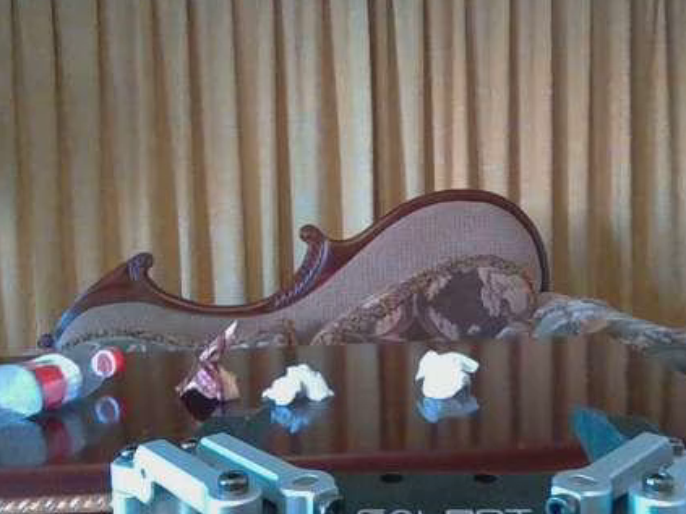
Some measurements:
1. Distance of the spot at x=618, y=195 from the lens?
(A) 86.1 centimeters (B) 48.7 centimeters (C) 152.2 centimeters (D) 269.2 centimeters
D
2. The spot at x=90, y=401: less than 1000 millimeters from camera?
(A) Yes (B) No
A
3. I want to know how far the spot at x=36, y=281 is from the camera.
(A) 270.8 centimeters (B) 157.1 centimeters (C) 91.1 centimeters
A
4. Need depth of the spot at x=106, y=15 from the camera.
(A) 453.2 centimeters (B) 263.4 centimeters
B
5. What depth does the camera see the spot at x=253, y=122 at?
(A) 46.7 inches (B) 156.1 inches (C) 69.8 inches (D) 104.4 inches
D
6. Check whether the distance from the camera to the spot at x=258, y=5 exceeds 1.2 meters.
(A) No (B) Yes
B
